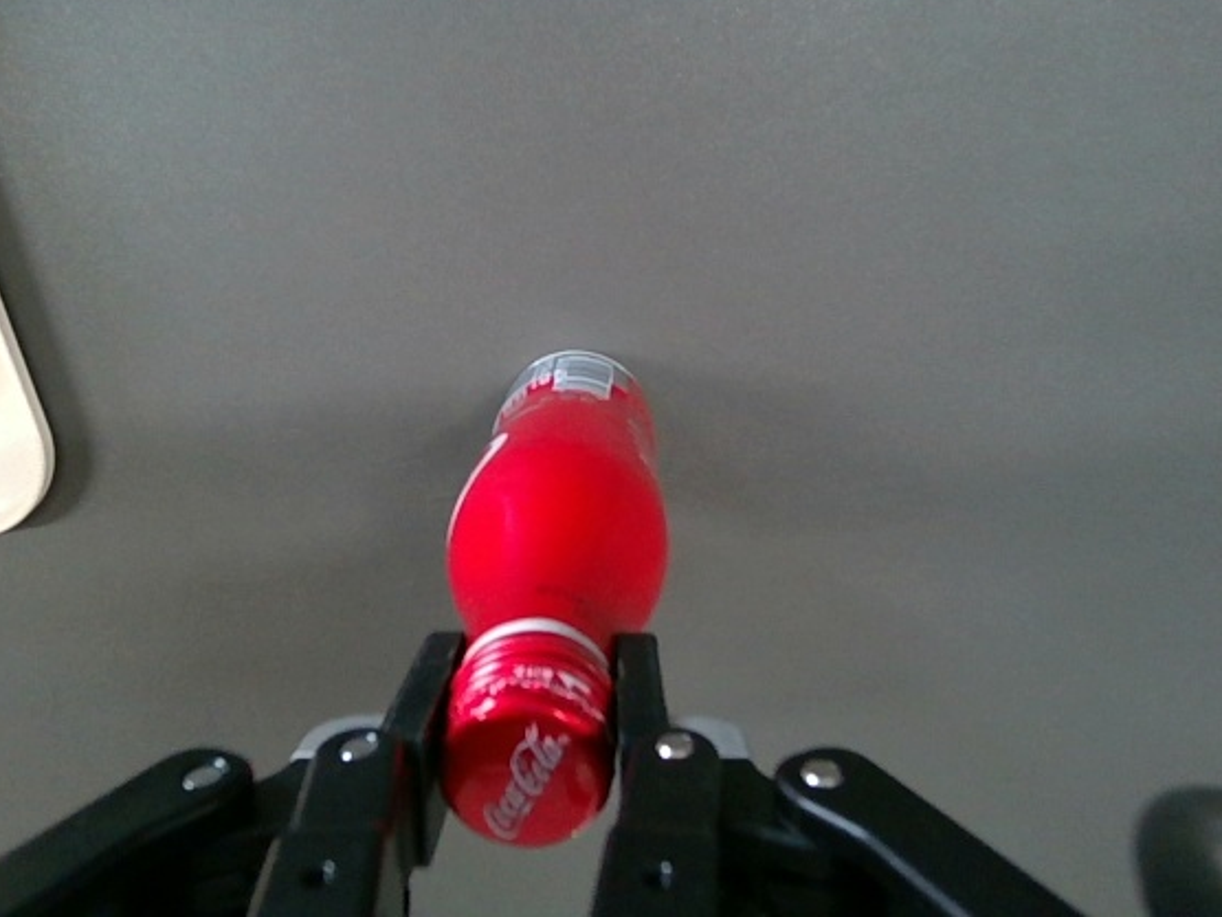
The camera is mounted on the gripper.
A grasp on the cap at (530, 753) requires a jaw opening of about 0.02 m.
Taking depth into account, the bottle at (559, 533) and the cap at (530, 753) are 0.05 m apart.
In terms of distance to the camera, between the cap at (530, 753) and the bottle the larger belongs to the bottle.
